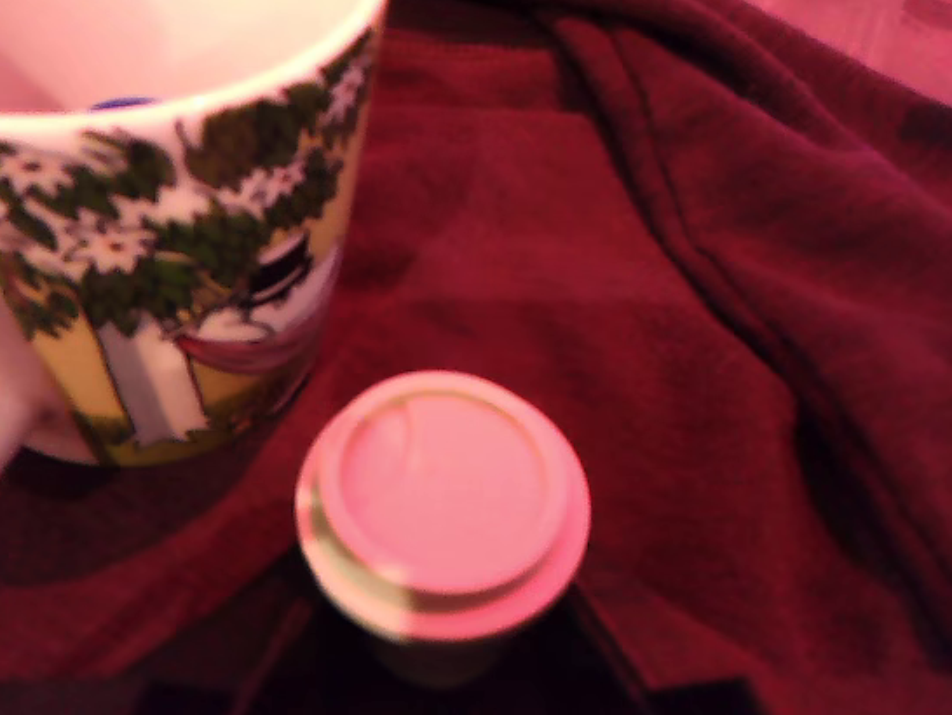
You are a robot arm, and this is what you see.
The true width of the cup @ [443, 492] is 3.5cm.
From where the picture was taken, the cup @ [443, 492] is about 9.7cm away.
